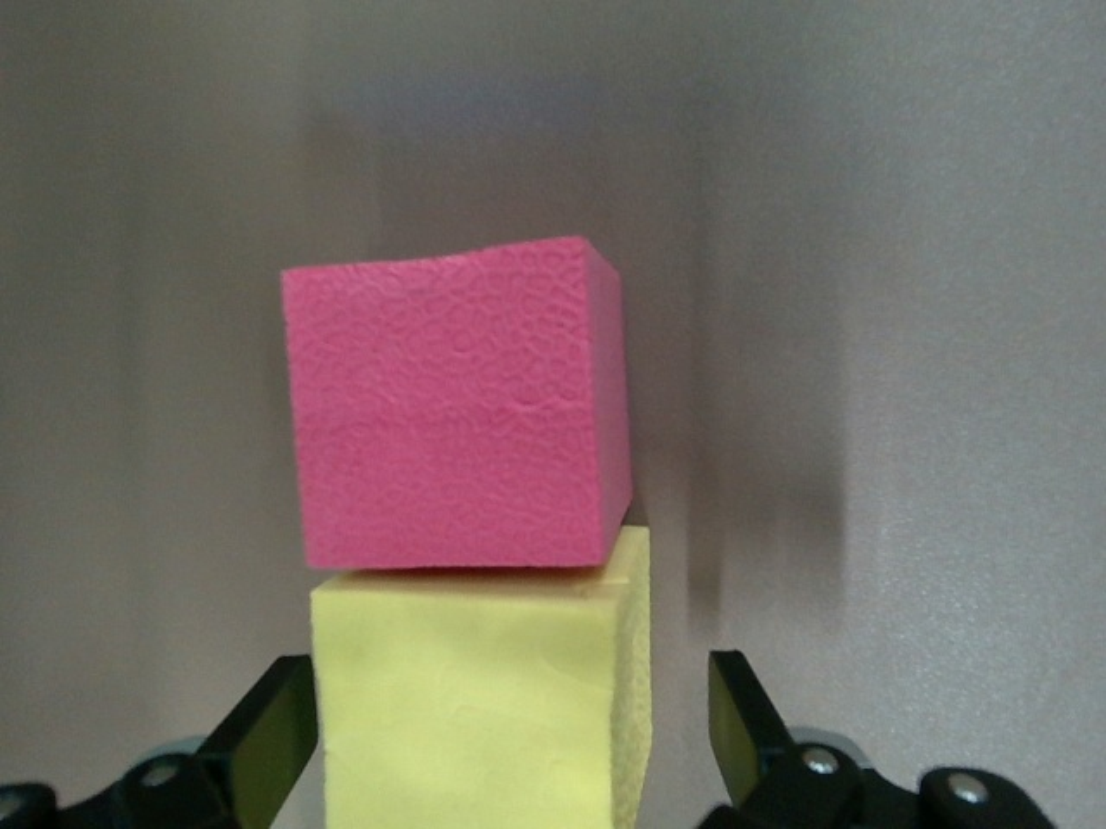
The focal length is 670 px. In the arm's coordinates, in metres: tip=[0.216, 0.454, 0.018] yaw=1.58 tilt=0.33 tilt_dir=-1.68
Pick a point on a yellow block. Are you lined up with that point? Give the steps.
Yellow block: pixel (476, 700)
Going straight down, the gripper lands at: (513, 660)
Offset right in the image: about 0.008 m (as if seen from straight overhead; perspective puts the point's pixel left of the landing spot)
Offset up in the image: about 0.011 m (as if seen from straight overhead; perspective puts the point's pixel below the landing spot)
Image right, in the arm's axes = (cos(yaw), sin(yaw)) = (cos(1.58), sin(1.58)) = (-0.009, 1.000)
Image up, in the arm's axes = (-sin(yaw), cos(yaw)) = (-1.000, -0.009)
Move = offset right * image right + offset up * image up = 0.008 * (-0.009, 1.000) + 0.011 * (-1.000, -0.009) = (-0.011, 0.008) m
New position = tip + move = (0.216, 0.454) + (-0.011, 0.008) = (0.205, 0.462) m
Distance to move = sqrt((-0.011)^2 + 0.008^2) = 0.014 m
Lined up (within 0.02 m)? 0.014 < 0.02, so yes
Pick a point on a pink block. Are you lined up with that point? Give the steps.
Pink block: pixel (455, 405)
Going straight down, the gripper lands at: (513, 660)
Offset right in the image: about 0.005 m (as if seen from straight overhead; perspective puts the point's pixel left of the landing spot)
Offset up in the image: about 0.066 m
Image right, in the arm's axes = (cos(yaw), sin(yaw)) = (cos(1.58), sin(1.58)) = (-0.009, 1.000)
Image up, in the arm's axes = (-sin(yaw), cos(yaw)) = (-1.000, -0.009)
Move = offset right * image right + offset up * image up = 0.005 * (-0.009, 1.000) + 0.066 * (-1.000, -0.009) = (-0.066, 0.004) m
New position = tip + move = (0.216, 0.454) + (-0.066, 0.004) = (0.150, 0.458) m
Distance to move = sqrt((-0.066)^2 + 0.004^2) = 0.066 m
Lined up (within 0.02 m)? 0.066 >= 0.02, so no
